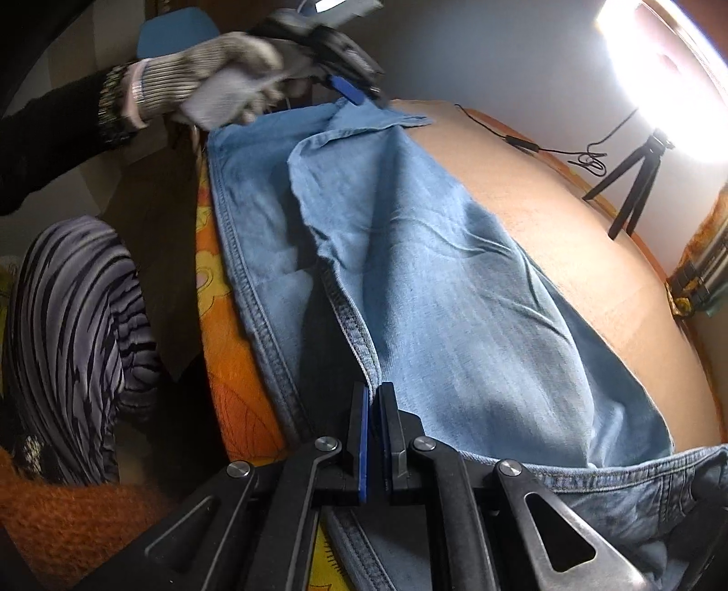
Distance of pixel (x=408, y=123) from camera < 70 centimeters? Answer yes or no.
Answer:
Yes.
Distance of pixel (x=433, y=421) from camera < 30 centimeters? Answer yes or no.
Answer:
Yes.
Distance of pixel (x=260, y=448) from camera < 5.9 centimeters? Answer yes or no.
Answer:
No.
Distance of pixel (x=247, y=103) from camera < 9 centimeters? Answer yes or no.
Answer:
No.
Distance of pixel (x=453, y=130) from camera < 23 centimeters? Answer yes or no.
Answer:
No.
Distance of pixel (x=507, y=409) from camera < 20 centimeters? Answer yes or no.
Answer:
Yes.
